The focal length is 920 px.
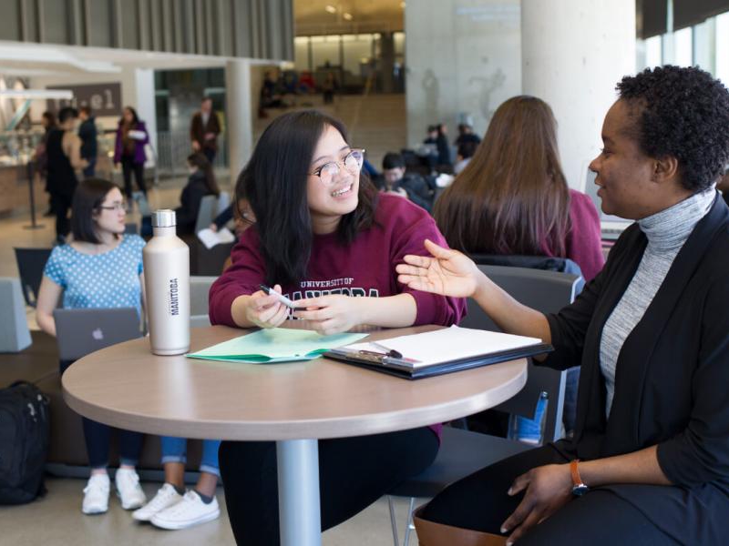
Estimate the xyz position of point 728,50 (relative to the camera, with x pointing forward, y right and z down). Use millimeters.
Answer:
(9084, 3552, -2174)

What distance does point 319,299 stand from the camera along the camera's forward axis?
171cm

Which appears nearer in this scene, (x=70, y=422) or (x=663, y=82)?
(x=663, y=82)

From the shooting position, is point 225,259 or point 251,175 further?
point 225,259

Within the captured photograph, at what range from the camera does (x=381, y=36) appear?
103ft

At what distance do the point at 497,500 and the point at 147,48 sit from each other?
11983 millimetres

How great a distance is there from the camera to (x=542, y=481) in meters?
1.59

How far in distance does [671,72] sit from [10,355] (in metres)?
3.16

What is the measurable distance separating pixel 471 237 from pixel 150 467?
1470 millimetres

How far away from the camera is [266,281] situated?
210 cm

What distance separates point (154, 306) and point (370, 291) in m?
0.54

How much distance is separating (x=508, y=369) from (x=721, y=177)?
0.49 metres

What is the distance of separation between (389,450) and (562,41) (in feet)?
12.0

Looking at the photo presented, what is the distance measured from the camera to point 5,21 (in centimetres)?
1015

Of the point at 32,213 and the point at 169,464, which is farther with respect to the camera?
the point at 32,213

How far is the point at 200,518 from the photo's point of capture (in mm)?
3048

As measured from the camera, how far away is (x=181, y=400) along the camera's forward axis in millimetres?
1383

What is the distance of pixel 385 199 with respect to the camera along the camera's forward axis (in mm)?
2130

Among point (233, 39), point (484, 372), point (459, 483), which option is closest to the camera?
point (484, 372)

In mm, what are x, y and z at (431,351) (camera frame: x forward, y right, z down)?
(1585, 115, 135)

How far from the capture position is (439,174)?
10.2 m

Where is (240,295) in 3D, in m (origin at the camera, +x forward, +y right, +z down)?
(2.01, -0.27, 0.05)

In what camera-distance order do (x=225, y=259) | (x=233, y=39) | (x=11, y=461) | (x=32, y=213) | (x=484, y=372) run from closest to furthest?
(x=484, y=372) → (x=11, y=461) → (x=225, y=259) → (x=32, y=213) → (x=233, y=39)
